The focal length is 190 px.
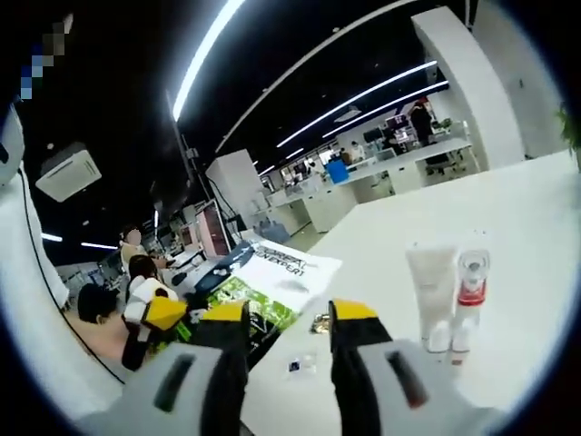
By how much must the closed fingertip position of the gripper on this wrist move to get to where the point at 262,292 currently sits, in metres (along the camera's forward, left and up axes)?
(0.014, 0.032, -0.004)

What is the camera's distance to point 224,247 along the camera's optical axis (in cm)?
67.4

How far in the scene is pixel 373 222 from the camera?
2.570ft

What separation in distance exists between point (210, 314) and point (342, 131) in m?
6.080

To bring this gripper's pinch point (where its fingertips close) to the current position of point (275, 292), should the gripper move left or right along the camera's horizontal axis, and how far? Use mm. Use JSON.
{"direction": "left", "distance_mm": 22}

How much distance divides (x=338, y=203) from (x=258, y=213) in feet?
6.790

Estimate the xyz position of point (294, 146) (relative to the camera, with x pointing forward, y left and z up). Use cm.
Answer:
(548.2, -17.7, 211.8)

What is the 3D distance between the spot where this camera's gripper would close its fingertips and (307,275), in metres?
0.027

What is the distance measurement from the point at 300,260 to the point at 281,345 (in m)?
0.309

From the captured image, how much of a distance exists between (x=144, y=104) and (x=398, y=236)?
2.748 m

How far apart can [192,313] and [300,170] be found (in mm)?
5488

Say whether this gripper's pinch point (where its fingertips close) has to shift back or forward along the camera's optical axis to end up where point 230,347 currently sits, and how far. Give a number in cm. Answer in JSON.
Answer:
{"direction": "back", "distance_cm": 6.6}

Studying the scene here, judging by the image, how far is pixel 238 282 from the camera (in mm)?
152

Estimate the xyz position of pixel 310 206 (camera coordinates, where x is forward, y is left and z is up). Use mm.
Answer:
(3197, -359, 173)

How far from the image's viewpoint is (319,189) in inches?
121.01

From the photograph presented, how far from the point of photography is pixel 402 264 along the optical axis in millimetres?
422

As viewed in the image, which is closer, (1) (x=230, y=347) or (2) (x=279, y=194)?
(1) (x=230, y=347)

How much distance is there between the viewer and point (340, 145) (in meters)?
5.443

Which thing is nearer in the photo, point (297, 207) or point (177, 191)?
point (177, 191)

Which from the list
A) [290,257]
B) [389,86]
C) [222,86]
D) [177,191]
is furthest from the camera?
[389,86]

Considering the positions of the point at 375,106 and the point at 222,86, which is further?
the point at 375,106

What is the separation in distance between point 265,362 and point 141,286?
11.38 inches

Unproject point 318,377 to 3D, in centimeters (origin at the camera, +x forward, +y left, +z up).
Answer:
(23.6, -5.0, -27.5)

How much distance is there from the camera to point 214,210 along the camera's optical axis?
66.1 centimetres

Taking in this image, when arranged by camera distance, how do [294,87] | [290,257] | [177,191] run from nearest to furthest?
[290,257] < [177,191] < [294,87]

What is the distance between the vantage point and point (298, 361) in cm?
29.0

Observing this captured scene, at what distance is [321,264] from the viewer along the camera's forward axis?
16.3 cm
